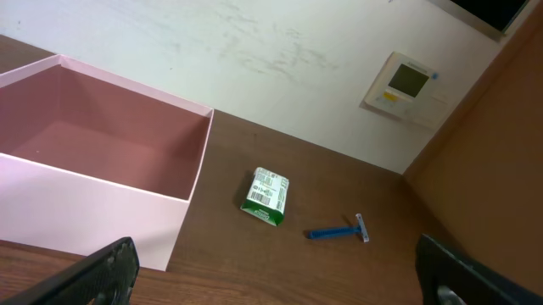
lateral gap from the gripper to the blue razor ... Right 8cm
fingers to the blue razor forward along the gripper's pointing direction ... 24cm
